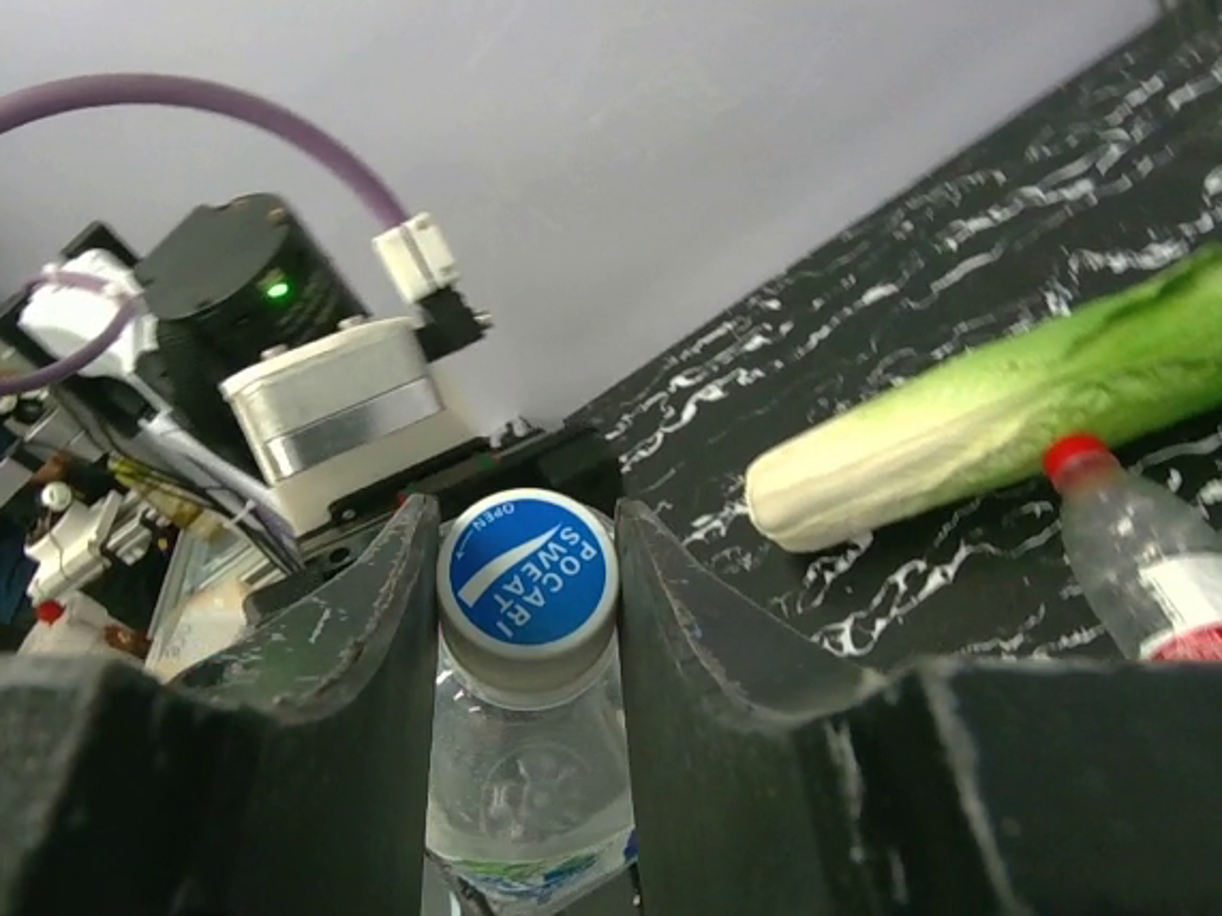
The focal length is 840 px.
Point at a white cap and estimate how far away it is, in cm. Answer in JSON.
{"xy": [529, 561], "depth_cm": 12.7}
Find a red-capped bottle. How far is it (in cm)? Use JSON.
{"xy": [1143, 553], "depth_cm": 37.5}
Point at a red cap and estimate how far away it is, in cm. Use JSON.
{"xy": [1073, 446], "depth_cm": 44.7}
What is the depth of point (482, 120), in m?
0.73
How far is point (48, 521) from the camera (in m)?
1.36
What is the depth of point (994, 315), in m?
0.60
